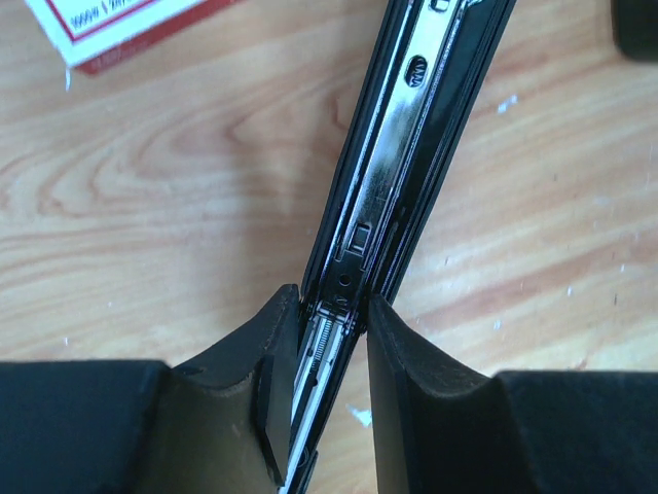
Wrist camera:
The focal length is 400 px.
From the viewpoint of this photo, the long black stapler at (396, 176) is 13.6 centimetres away.
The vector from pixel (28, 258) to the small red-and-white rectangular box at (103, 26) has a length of 9.3 centimetres.
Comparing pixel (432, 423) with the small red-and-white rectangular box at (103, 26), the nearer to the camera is pixel (432, 423).
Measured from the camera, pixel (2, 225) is 15.1 centimetres away.
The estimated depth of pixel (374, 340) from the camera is 11.3 centimetres.
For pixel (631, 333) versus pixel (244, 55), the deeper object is pixel (631, 333).
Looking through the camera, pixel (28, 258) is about 15.6 centimetres away.
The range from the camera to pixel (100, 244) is 15.8 centimetres.
